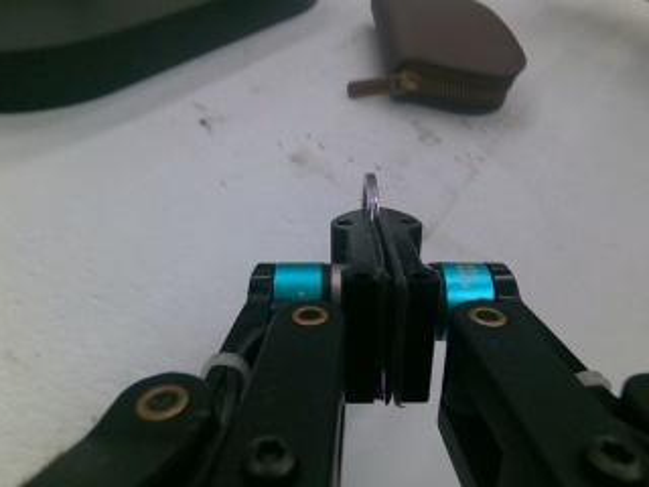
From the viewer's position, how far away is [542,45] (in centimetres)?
34.6

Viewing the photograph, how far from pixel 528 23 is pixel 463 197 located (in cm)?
24.9

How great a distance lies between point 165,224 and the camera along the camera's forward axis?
7.00 inches

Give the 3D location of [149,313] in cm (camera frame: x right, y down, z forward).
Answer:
(-6.1, 2.4, 15.3)

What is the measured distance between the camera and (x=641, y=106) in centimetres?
30.7

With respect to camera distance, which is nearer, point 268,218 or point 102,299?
point 102,299

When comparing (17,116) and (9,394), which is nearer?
(9,394)

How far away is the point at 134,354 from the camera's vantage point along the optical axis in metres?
0.143

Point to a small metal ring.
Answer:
[370,191]

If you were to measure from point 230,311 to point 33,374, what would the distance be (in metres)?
0.062

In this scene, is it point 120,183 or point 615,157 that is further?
point 615,157

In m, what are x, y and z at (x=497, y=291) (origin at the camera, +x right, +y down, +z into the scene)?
(0.034, 0.009, 0.086)

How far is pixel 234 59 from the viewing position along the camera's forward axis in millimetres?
262

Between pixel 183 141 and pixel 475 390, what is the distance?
18.4cm

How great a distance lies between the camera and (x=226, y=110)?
0.755 ft

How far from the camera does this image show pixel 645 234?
221mm

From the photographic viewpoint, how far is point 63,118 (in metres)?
0.207

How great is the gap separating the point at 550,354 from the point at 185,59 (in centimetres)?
24.7
